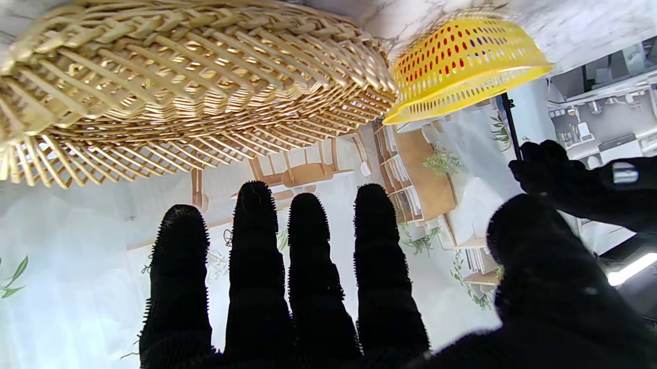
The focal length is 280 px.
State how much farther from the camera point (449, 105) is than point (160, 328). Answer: 13.0 inches
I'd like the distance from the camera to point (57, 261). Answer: 20.2 inches
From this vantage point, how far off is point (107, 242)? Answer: 21.6 inches
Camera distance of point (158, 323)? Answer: 3.5 inches
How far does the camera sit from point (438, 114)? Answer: 16.5 inches
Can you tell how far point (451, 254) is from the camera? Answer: 40.6 inches
